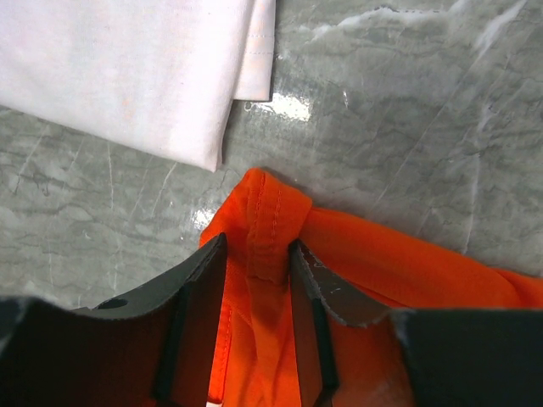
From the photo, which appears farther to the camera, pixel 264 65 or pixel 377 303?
pixel 264 65

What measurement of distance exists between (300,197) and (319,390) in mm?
87

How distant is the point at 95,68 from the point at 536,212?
193 millimetres

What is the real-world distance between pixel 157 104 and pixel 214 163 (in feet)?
0.11

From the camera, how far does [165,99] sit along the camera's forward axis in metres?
0.14

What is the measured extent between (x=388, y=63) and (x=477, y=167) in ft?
0.19

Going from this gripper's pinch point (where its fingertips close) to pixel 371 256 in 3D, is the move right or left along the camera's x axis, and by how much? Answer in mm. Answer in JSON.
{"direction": "right", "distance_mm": 50}

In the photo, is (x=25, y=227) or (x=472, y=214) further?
(x=25, y=227)

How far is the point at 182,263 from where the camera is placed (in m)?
0.11

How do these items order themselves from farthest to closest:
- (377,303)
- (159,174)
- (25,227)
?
(25,227) → (159,174) → (377,303)

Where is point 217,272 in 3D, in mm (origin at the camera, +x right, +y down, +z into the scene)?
(-20, 26, 127)

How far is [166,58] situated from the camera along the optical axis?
0.435 feet

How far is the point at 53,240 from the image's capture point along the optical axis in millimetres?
189

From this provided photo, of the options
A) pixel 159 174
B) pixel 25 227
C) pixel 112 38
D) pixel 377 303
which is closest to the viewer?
pixel 377 303

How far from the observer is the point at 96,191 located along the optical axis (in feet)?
0.57

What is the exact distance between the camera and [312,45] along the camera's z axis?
5.44 inches

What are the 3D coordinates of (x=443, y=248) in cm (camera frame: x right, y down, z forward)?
(7.6, 1.9, 14.5)

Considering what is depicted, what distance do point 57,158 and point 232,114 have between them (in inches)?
3.97

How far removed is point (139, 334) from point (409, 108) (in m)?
0.13

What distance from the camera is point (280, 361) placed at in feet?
0.55

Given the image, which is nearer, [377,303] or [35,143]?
[377,303]

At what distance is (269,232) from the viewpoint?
143mm

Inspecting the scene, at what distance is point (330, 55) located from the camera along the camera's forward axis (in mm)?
138

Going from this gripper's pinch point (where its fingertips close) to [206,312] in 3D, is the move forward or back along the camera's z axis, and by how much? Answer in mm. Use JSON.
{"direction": "back", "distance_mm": 41}

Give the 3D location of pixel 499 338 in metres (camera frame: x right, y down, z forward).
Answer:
(0.022, 0.013, 0.032)

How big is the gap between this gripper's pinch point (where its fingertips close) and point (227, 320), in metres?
0.06

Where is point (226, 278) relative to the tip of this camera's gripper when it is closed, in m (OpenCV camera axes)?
(-0.015, 0.017, 0.011)
